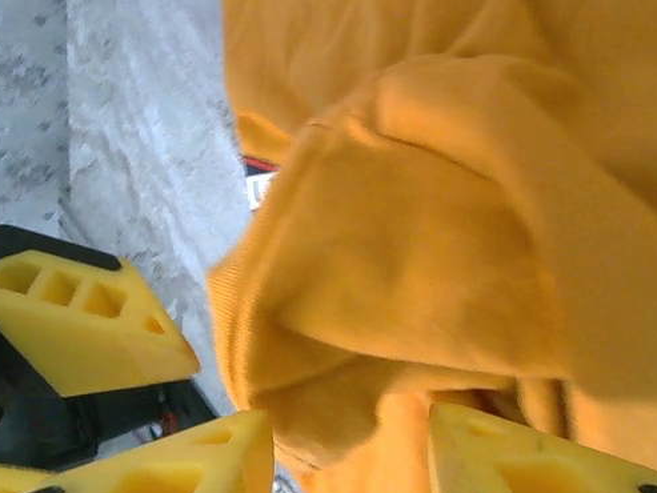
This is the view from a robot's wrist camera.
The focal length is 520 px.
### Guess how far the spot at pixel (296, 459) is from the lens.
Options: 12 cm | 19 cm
12 cm

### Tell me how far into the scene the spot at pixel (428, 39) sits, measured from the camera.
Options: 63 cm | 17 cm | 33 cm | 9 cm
17 cm

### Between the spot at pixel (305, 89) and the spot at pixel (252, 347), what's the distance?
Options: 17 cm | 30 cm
17 cm

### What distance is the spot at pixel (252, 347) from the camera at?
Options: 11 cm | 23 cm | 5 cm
11 cm

